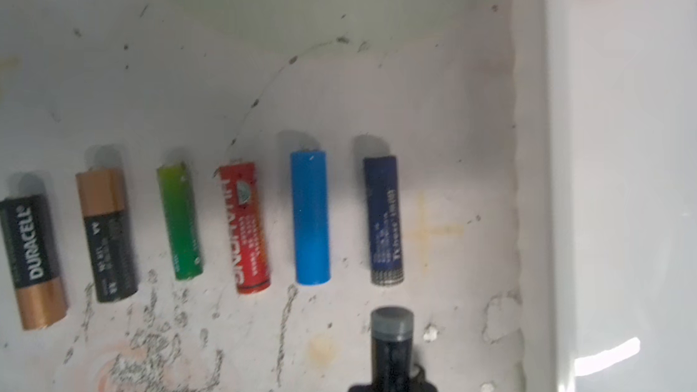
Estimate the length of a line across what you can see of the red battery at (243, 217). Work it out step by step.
Real span ≈ 4.6 cm
Endpoints: (236, 164), (253, 292)
Apparent span = sqrt((253 - 236)^2 + (292 - 164)^2) = 129 px
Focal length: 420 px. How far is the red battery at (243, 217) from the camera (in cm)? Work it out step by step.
Distance = focal length * real span / apparent span = 420 * 4.6 / 129 = 15.0 cm
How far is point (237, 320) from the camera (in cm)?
17.4
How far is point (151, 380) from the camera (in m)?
0.175
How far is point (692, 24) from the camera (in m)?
0.165
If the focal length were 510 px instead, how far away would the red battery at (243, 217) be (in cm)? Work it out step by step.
Distance = focal length * real span / apparent span = 510 * 4.6 / 129 = 18.2 cm
